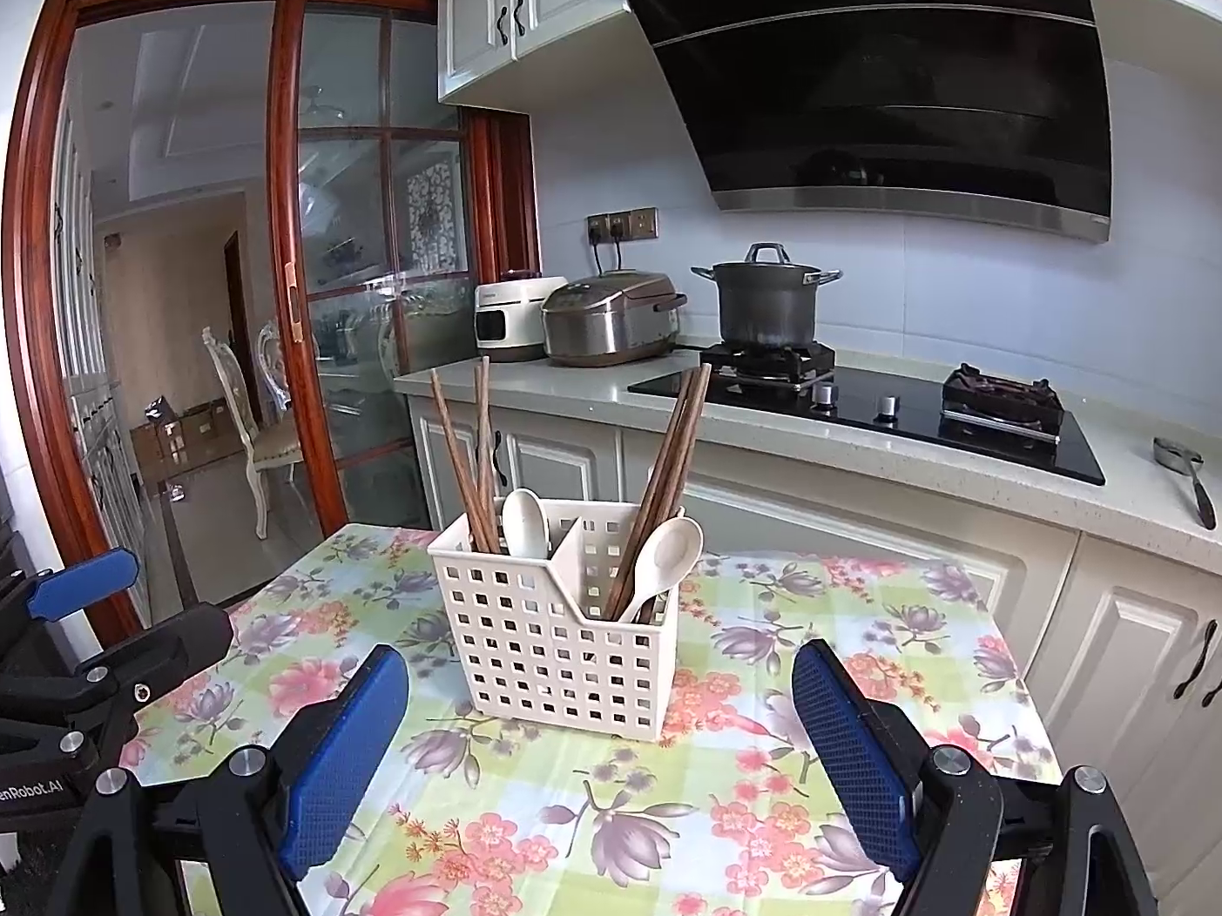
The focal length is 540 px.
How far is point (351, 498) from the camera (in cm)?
154.3
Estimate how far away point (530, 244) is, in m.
1.633
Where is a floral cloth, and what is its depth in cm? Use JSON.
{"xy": [528, 895], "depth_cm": 24.7}
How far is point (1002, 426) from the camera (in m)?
0.655
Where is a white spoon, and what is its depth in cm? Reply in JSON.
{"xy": [673, 549], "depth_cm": 33.0}
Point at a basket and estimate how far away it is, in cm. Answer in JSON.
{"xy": [537, 651], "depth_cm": 33.9}
